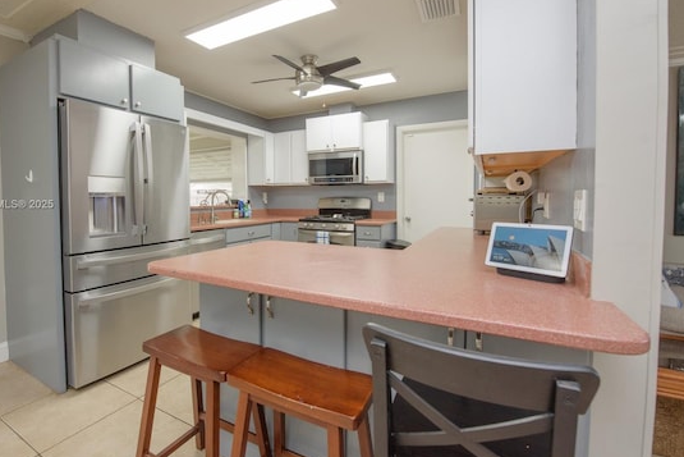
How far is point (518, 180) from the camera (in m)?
2.082
